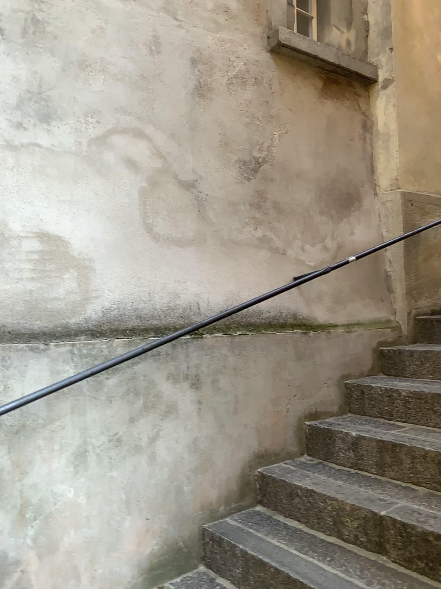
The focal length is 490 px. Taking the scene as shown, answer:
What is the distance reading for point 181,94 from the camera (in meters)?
2.37

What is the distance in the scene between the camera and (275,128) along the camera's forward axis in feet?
8.85

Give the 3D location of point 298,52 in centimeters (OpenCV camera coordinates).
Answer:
(44, -138, 282)

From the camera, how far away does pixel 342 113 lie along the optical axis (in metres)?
3.00

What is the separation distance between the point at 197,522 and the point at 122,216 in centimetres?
131

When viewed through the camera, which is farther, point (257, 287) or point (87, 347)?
point (257, 287)

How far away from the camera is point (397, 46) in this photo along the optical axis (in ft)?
10.5

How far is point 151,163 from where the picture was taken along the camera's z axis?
7.32 ft

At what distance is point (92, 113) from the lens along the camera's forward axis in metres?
2.10

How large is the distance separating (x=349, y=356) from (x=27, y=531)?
173cm

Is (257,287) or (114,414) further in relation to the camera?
(257,287)

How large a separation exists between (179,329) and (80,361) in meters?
0.45

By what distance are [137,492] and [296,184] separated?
1.76 metres

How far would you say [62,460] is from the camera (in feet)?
5.72

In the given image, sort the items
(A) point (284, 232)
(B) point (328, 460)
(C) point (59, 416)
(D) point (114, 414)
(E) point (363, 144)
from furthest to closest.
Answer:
(E) point (363, 144)
(A) point (284, 232)
(B) point (328, 460)
(D) point (114, 414)
(C) point (59, 416)

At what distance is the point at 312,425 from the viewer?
7.59 ft

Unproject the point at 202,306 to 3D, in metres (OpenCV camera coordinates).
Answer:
(-0.09, 0.06, 2.22)

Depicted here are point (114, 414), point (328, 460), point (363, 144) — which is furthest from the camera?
point (363, 144)

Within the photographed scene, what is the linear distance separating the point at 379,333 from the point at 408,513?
1.27 m

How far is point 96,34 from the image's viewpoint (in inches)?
84.3

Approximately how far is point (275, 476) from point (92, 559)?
2.61 feet

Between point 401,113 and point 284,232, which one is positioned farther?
point 401,113

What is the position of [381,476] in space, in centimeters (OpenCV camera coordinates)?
(65, 75, 200)
